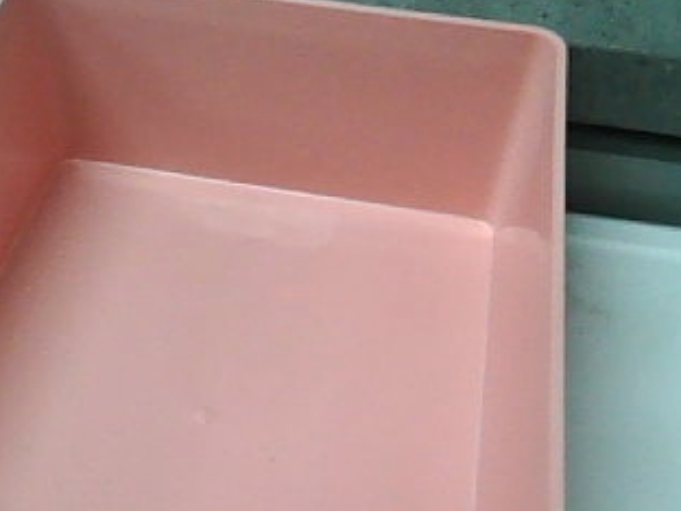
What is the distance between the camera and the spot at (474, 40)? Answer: approx. 47 cm
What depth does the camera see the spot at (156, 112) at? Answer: approx. 51 cm
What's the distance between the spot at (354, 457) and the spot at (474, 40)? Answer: approx. 19 cm
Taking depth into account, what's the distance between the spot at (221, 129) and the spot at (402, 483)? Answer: approx. 20 cm
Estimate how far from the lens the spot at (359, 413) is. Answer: approx. 43 cm
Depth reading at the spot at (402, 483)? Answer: approx. 41 cm
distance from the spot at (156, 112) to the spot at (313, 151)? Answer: approx. 8 cm
